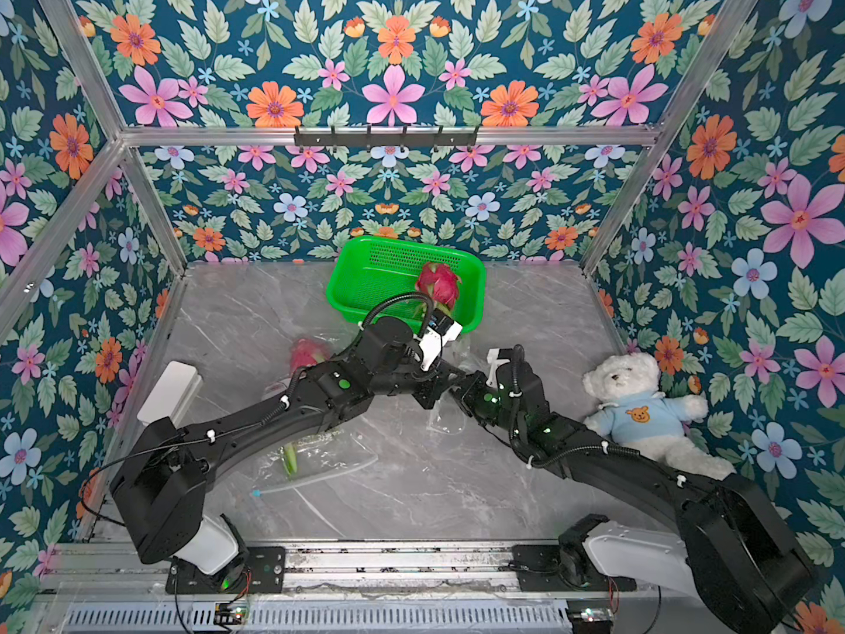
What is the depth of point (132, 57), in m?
0.831
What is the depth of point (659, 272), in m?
0.981
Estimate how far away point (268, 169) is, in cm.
102.9
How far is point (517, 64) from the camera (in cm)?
84.2
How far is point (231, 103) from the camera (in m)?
0.899
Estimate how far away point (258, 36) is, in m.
0.798
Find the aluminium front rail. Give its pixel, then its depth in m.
(91, 588), 0.742 m
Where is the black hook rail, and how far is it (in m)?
(403, 139), 0.932 m
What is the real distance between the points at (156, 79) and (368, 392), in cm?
76.7
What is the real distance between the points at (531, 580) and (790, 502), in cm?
42.8
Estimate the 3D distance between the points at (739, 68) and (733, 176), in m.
0.192
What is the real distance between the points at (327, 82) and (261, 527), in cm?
87.7
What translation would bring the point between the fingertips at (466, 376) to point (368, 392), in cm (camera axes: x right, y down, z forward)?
-16.8, -0.1, -12.8
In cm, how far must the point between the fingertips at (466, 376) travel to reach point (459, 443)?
24.2
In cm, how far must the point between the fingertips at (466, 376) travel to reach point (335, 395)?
26.7
